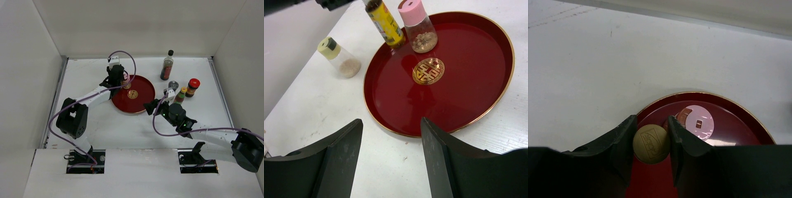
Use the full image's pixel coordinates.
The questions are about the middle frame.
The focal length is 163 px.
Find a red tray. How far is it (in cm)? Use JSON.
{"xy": [495, 103], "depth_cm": 24.0}
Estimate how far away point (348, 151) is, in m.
0.108
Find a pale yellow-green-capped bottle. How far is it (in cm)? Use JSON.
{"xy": [340, 58], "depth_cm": 40.9}
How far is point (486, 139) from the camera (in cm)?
24.5
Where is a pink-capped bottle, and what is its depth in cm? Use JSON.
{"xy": [417, 27], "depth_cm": 32.1}
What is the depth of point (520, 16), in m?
0.315
